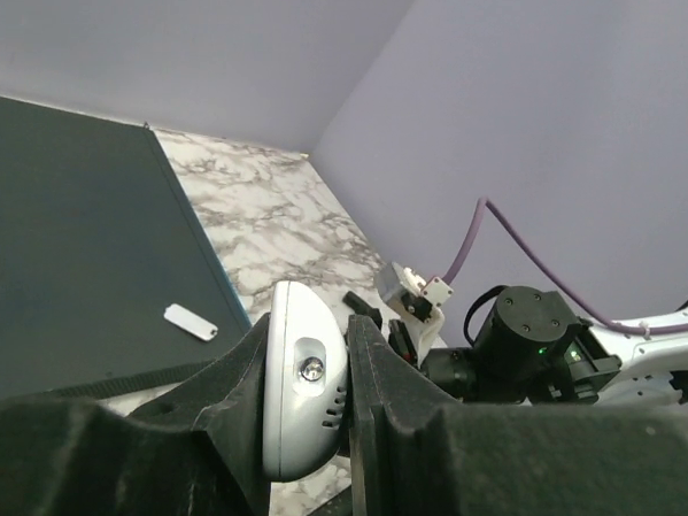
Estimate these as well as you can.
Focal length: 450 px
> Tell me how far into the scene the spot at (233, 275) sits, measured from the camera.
About 695 mm from the camera.
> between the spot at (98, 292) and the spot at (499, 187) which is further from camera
The spot at (499, 187) is the farther one.
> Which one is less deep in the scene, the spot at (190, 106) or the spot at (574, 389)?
The spot at (574, 389) is nearer.
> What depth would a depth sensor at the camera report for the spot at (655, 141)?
726 mm or so.
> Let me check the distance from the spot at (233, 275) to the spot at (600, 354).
That's roughly 499 mm.
